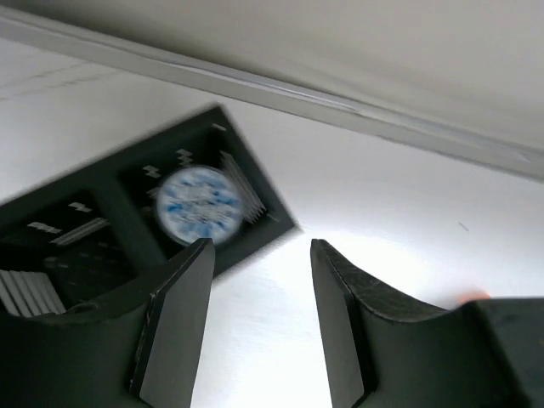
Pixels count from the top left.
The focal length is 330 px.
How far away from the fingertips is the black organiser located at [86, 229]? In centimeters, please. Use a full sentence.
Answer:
Right now, the black organiser located at [86, 229] is 18.5 centimeters from the gripper tips.
